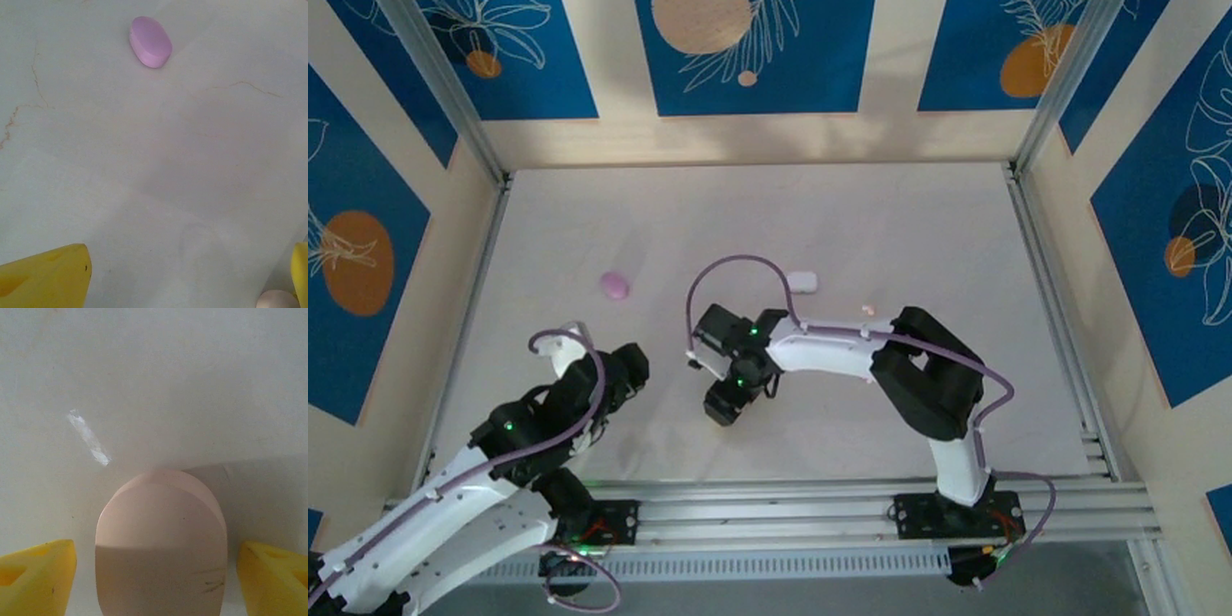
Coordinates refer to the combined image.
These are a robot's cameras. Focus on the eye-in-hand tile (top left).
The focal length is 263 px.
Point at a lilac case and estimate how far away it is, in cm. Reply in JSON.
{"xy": [150, 41], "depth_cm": 29.4}
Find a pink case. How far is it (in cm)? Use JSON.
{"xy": [276, 306], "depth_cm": 24.4}
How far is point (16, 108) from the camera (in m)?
0.24
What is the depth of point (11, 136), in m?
0.23
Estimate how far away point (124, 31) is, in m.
0.32
